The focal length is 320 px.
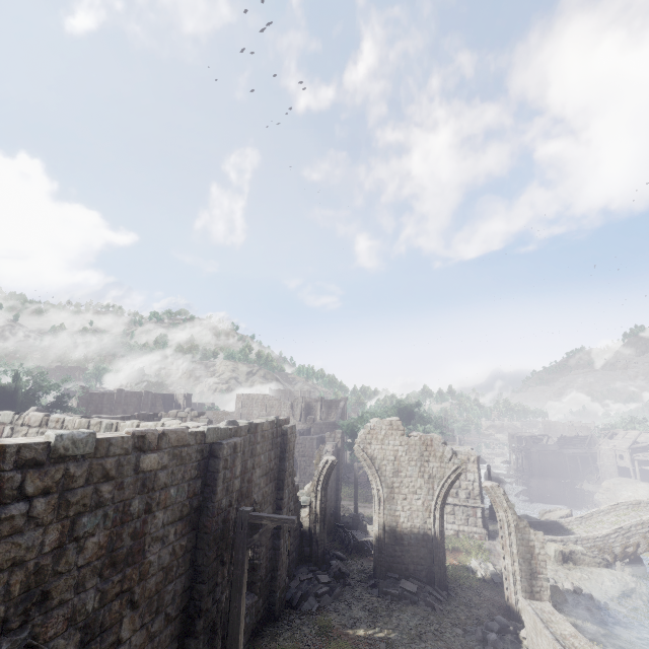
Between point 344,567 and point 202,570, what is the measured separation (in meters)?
11.8

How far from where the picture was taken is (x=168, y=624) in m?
7.15

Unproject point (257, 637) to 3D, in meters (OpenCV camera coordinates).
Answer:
(-2.34, 10.87, 11.27)

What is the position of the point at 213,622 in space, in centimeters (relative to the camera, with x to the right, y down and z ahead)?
(-284, 762, 830)

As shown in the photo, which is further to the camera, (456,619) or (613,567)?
(613,567)

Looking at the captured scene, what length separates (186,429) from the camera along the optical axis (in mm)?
7770

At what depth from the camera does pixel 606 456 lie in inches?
2395

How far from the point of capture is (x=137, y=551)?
21.0 ft

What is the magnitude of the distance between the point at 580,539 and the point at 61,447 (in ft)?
107

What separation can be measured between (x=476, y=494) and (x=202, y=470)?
23.6 metres

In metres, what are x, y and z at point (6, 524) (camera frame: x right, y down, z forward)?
(-4.18, 2.64, 4.27)

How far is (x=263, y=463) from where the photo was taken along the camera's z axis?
40.0 ft

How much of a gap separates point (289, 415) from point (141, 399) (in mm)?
25954

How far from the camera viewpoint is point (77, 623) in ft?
16.8

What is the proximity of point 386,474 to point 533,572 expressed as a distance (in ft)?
24.1

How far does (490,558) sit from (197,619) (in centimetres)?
2045

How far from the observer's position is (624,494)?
46031 mm

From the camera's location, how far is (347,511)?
28.3m

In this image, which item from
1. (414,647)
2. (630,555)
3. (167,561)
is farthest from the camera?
(630,555)

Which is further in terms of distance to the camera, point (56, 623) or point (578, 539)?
point (578, 539)

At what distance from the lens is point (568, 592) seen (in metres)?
18.5

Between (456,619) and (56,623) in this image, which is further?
(456,619)

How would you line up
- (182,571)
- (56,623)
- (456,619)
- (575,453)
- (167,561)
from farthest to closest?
(575,453)
(456,619)
(182,571)
(167,561)
(56,623)
